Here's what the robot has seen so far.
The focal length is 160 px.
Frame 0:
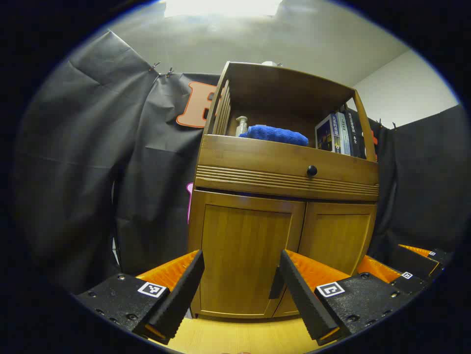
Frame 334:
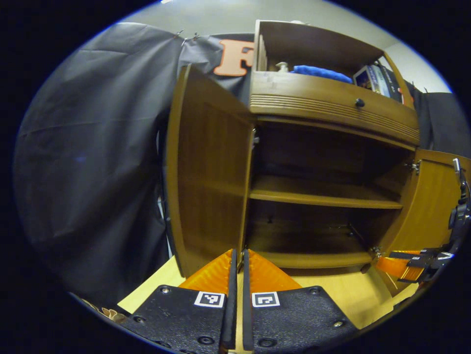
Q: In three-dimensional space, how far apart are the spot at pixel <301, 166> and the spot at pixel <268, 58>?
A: It comes to 0.689 metres.
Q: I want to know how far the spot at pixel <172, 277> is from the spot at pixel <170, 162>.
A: They're about 0.544 metres apart.
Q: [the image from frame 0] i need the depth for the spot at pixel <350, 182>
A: 0.341 metres or so.
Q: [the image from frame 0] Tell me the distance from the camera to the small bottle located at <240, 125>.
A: I'd say 0.619 metres.
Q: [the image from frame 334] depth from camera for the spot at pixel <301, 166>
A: Somewhere near 0.630 metres.
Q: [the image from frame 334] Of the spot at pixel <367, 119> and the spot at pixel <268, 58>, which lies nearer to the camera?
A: Closer: the spot at pixel <367, 119>
